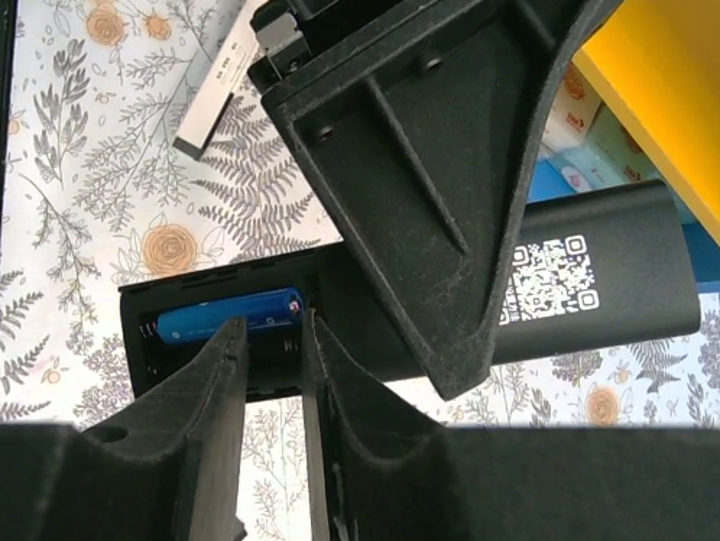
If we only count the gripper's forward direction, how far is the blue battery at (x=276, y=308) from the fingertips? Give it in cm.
0.6 cm
